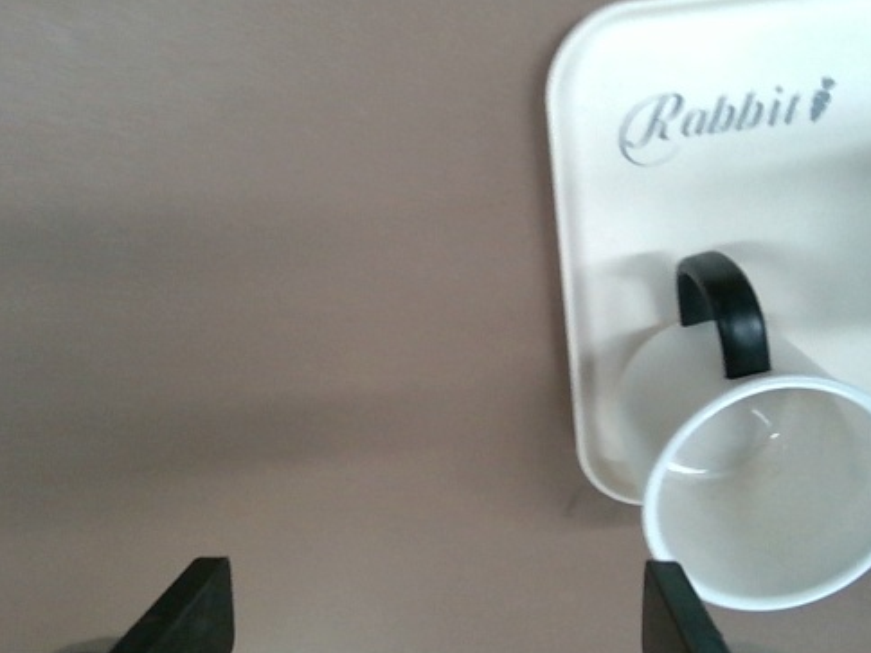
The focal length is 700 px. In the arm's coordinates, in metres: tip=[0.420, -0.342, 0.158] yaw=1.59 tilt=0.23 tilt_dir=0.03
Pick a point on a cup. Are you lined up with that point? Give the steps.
Cup: pixel (776, 470)
Spot straight below the gripper: (456, 360)
Offset right in the image ~ 0.147 m
Offset up in the image ~ -0.052 m
Image right, in the arm's axes = (cos(yaw), sin(yaw)) = (cos(1.59), sin(1.59)) = (-0.019, 1.000)
Image up, in the arm's axes = (-sin(yaw), cos(yaw)) = (-1.000, -0.019)
Move = offset right * image right + offset up * image up = 0.147 * (-0.019, 1.000) + (-0.052) * (-1.000, -0.019) = (0.049, 0.148) m
New position = tip + move = (0.420, -0.342) + (0.049, 0.148) = (0.469, -0.194) m
Distance to move = sqrt(0.049**2 + 0.148**2) = 0.156 m
Lined up (within 0.02 m)? 0.156 >= 0.02, so no
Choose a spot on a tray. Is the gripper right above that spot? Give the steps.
Tray: pixel (821, 128)
Spot straight below the gripper: (456, 360)
Offset right in the image ~ 0.153 m
Offset up in the image ~ 0.100 m
Image right, in the arm's axes = (cos(yaw), sin(yaw)) = (cos(1.59), sin(1.59)) = (-0.019, 1.000)
Image up, in the arm's axes = (-sin(yaw), cos(yaw)) = (-1.000, -0.019)
Move = offset right * image right + offset up * image up = 0.153 * (-0.019, 1.000) + 0.100 * (-1.000, -0.019) = (-0.103, 0.151) m
New position = tip + move = (0.420, -0.342) + (-0.103, 0.151) = (0.317, -0.191) m
Distance to move = sqrt((-0.103)**2 + 0.151**2) = 0.183 m
Lined up (within 0.02 m)? 0.183 >= 0.02, so no
